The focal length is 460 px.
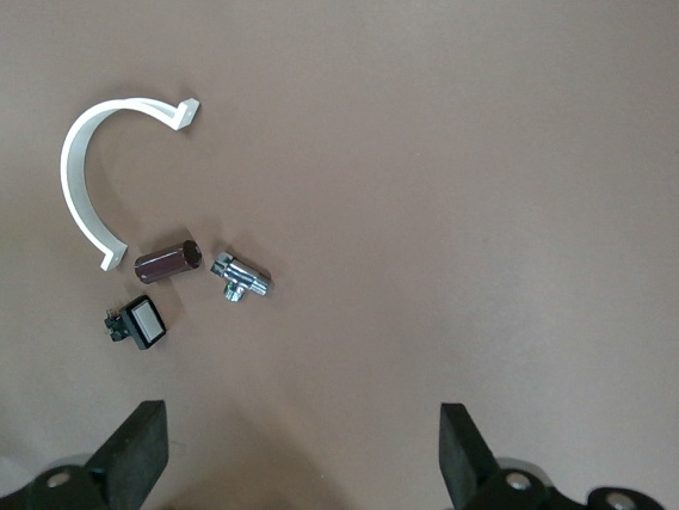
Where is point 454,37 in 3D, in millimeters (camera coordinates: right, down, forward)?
(90, -172, 364)

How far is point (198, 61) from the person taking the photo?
403 millimetres

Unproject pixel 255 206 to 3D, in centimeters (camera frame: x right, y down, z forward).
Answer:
(-8.0, -4.7, 44.2)

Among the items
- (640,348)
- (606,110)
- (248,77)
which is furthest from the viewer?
(640,348)

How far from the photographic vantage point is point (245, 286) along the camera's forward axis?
45.6cm

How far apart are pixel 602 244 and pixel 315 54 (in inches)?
11.58

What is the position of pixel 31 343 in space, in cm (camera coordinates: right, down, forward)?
(-37.6, 10.8, 55.5)

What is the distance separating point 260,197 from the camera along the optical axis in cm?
43.8

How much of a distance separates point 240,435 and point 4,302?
0.322 meters

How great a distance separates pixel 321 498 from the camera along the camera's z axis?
1.844 feet

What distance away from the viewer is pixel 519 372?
0.457 meters

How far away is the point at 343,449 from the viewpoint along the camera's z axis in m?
0.529

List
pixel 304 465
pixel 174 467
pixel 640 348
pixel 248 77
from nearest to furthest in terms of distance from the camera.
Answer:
pixel 248 77, pixel 640 348, pixel 304 465, pixel 174 467

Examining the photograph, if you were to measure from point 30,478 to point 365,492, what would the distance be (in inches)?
18.94

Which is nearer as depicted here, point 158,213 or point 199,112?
point 199,112

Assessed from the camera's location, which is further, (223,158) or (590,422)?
(590,422)

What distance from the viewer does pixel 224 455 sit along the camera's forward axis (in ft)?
1.853

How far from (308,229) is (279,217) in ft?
0.098

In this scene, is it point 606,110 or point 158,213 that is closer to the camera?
point 606,110

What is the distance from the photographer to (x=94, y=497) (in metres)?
0.096

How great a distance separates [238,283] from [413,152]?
0.209m

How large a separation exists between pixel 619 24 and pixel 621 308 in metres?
0.236

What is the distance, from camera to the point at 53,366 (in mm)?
561
